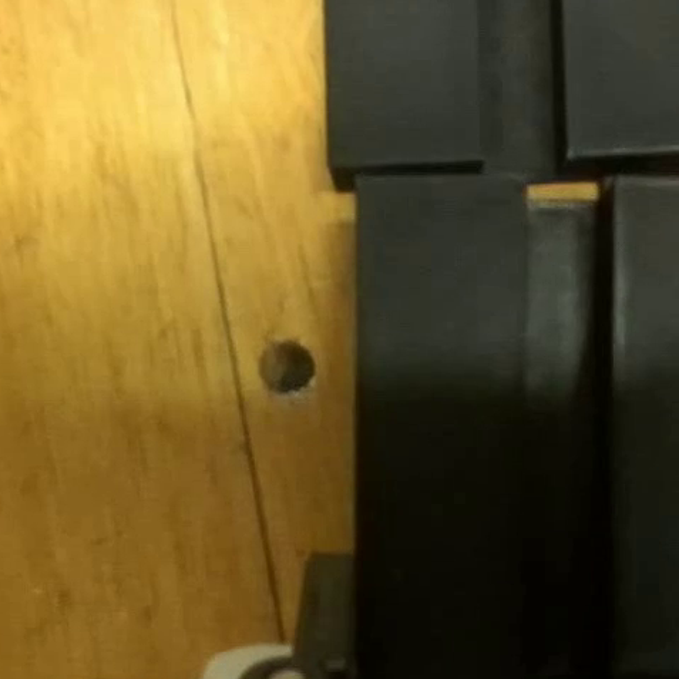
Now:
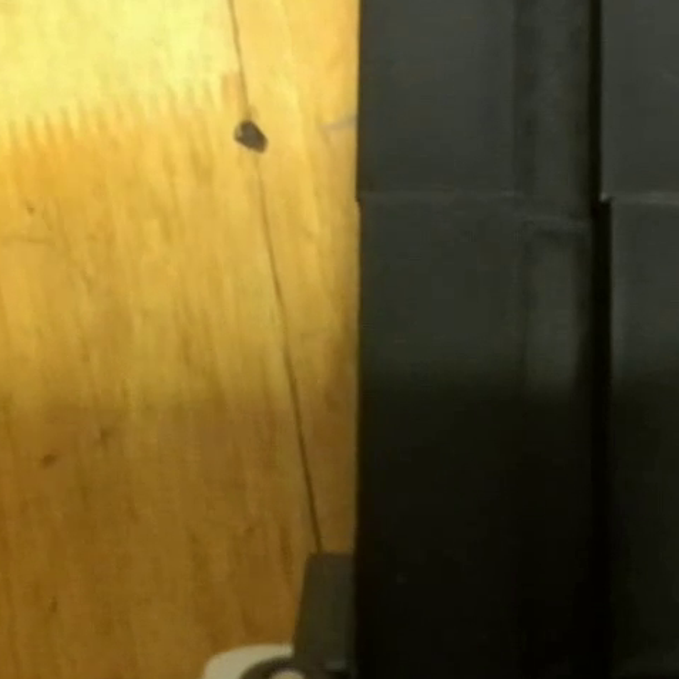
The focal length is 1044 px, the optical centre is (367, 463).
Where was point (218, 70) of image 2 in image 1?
out of view
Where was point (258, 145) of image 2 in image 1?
out of view
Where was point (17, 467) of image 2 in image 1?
out of view
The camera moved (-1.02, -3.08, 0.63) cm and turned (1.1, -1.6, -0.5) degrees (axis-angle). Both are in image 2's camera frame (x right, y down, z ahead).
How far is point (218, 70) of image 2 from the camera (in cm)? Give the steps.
Same point in image 1: out of view, so can't triangulate
Depth by eye: about 18.3 cm
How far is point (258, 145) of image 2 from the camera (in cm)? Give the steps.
Same point in image 1: out of view, so can't triangulate
Depth by eye: about 18.2 cm
